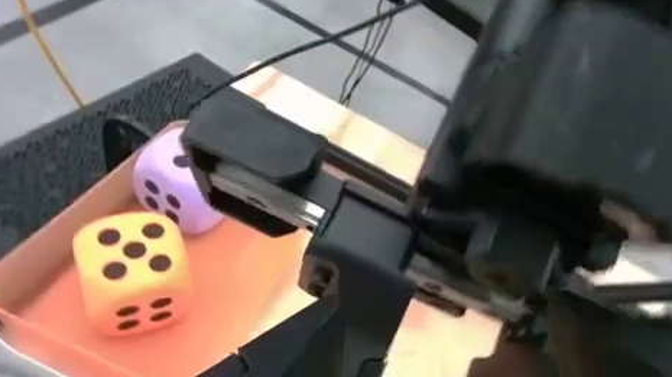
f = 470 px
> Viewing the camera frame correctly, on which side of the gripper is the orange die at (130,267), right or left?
Left
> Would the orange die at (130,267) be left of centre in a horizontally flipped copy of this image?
No
